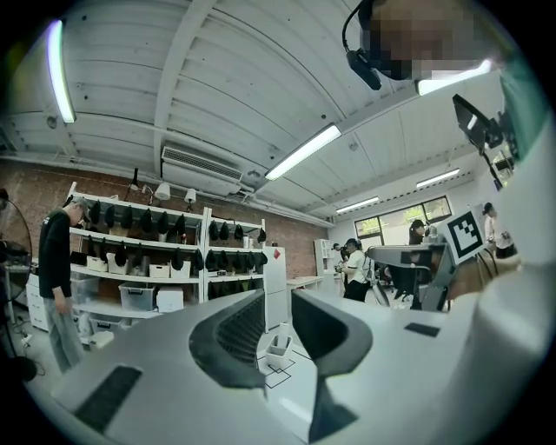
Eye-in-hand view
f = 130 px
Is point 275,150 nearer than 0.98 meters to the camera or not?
no
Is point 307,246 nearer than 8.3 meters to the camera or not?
yes
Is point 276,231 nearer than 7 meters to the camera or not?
yes
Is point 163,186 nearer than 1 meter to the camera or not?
no
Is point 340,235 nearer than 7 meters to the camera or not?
yes
